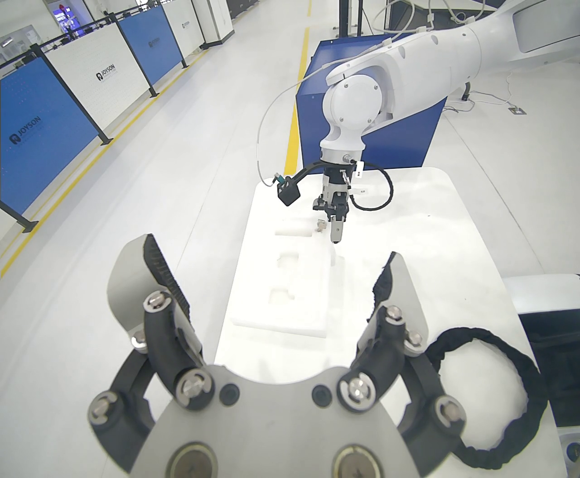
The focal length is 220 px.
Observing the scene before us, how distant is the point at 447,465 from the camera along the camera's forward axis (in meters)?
0.28

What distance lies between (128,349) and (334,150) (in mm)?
1351

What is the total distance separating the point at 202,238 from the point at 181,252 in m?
0.16

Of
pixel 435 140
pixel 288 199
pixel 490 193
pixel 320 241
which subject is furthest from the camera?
pixel 435 140

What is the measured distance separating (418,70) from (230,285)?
116.1 cm

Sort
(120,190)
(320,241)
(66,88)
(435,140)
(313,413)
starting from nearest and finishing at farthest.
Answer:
(313,413) → (320,241) → (435,140) → (120,190) → (66,88)

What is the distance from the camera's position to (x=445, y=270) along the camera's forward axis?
465mm

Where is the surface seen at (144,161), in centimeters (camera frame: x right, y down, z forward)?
(-143.2, -87.4, 228.8)

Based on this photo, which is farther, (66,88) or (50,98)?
(66,88)

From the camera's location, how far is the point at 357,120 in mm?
329

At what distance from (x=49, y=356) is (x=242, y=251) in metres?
1.52

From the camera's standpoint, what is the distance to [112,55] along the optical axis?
281.9 centimetres

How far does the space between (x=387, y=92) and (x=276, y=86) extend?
3143mm

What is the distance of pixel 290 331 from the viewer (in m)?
0.43

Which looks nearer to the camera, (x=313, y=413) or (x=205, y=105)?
(x=313, y=413)

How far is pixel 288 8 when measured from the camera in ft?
18.44

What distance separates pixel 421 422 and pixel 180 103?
4083 millimetres

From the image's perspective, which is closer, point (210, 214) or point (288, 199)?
point (288, 199)

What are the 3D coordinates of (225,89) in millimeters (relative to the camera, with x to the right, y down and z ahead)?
(-761, -2255, 3116)

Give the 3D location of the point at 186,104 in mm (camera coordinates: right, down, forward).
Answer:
(-1347, -2039, 3106)

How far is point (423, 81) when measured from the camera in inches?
12.09

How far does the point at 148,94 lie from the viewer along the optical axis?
3.71 m

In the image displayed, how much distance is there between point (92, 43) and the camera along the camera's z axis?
2.50 m
